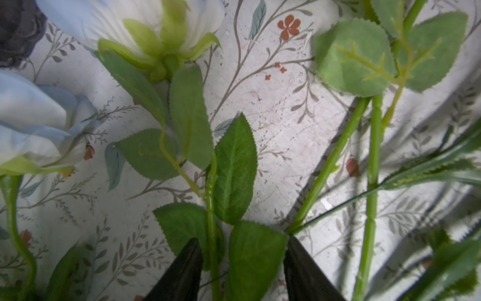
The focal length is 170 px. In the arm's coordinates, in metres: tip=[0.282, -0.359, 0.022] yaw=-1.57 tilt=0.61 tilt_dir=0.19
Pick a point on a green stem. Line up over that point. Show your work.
Green stem: pixel (212, 216)
Going straight down, the gripper lands at: (242, 238)
Gap right in the picture ≈ -0.019 m
Gap up in the picture ≈ 0.012 m
Picture right, in the arm's axes = (cos(yaw), sin(yaw)) = (cos(-1.57), sin(-1.57)) = (0.001, -1.000)
Picture up, in the arm's axes = (-sin(yaw), cos(yaw)) = (1.000, 0.001)
Move = gap right * picture right + gap up * picture up = -0.019 * (0.001, -1.000) + 0.012 * (1.000, 0.001) = (0.012, 0.019) m
Goal = tip + move = (0.282, -0.359) + (0.012, 0.019) = (0.294, -0.340) m
Length of the move = sqrt(0.012^2 + 0.019^2) = 0.022 m
Lined up to begin with (within 0.02 m)? 0.022 >= 0.02, so no
